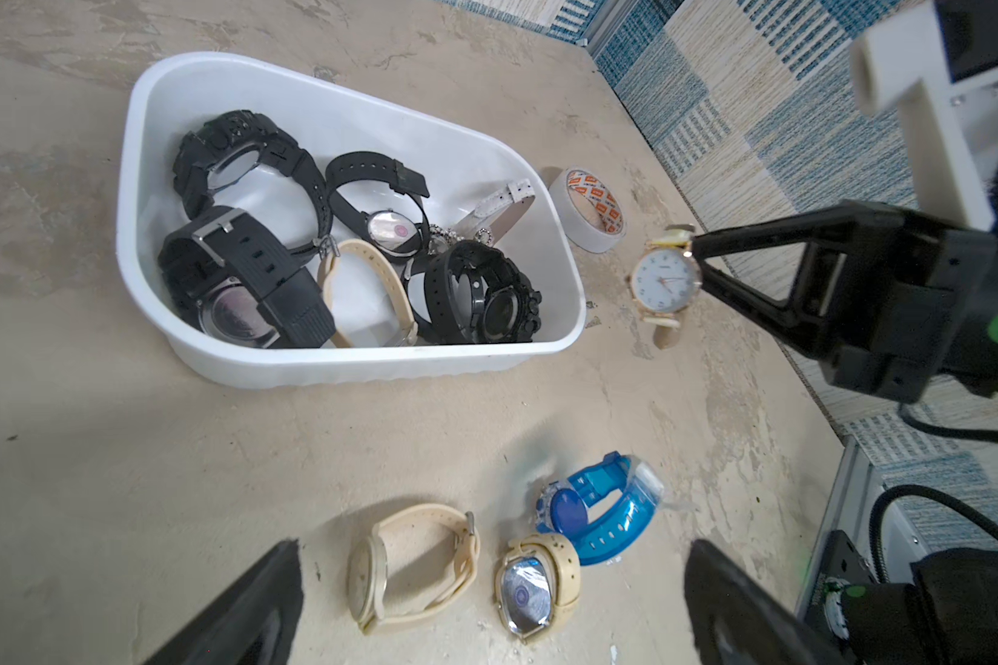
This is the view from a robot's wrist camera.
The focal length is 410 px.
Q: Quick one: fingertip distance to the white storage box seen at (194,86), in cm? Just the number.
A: 24
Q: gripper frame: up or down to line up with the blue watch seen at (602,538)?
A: down
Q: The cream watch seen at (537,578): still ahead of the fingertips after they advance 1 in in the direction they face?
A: Yep
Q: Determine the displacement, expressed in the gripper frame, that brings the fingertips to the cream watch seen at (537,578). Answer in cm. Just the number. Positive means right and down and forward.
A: [+2, +12, +7]
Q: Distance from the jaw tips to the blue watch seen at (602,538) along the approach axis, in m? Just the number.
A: 0.08
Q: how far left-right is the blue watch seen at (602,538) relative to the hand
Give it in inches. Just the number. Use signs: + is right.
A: +2
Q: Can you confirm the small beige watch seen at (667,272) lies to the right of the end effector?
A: Yep
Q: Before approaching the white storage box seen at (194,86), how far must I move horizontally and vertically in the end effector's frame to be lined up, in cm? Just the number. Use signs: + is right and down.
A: [-15, -10]
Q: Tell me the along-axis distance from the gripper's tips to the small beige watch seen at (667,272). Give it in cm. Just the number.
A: 13
